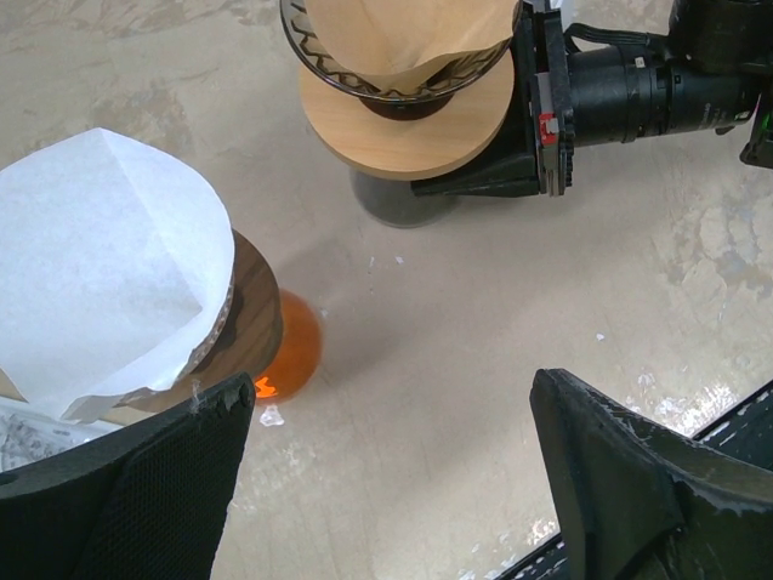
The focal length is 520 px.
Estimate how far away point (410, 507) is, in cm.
37.0
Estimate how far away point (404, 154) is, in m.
0.28
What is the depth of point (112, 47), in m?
0.46
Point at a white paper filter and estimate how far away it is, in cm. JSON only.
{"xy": [80, 276], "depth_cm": 21.5}
